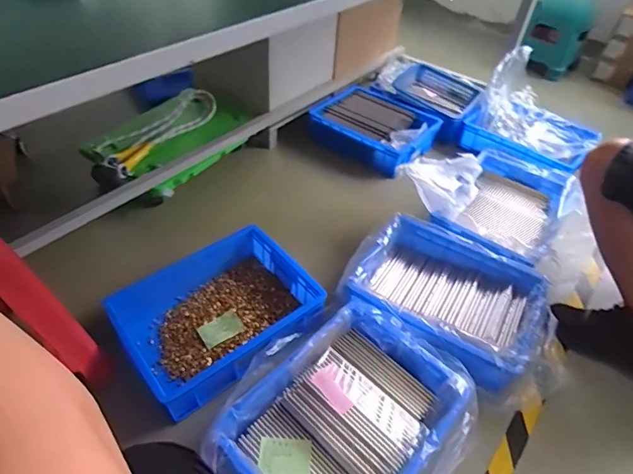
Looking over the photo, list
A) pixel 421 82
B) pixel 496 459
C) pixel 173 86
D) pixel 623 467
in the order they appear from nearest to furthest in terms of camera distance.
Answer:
pixel 496 459 < pixel 623 467 < pixel 173 86 < pixel 421 82

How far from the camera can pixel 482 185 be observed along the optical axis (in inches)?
52.27

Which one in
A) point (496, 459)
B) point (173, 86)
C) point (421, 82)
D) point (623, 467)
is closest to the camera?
point (496, 459)

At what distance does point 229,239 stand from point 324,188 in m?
0.46

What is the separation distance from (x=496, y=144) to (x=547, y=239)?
0.47 metres

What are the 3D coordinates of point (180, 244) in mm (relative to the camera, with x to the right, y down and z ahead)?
(-432, 23, 1343)

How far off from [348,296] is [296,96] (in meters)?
0.73

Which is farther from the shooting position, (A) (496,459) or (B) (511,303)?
(B) (511,303)

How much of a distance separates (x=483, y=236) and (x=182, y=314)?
75.4 centimetres

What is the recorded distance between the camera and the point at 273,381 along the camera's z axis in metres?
0.80

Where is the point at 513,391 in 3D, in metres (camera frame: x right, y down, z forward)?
(0.403, 0.316, 0.867)

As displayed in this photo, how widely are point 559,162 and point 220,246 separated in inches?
42.32

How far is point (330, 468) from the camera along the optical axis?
2.459 feet

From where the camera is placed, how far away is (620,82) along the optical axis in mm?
1845

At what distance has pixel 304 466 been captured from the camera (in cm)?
75.6

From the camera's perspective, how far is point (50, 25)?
2.257 feet

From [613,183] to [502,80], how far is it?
0.77 metres

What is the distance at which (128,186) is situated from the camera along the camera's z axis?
1052 mm

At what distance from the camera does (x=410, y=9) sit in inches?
78.24

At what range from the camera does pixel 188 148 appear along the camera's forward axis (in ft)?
4.03

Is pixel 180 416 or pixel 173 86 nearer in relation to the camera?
pixel 180 416

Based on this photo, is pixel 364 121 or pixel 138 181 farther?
pixel 364 121

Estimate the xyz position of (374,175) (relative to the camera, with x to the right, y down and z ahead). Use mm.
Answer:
(190, -200, 1380)
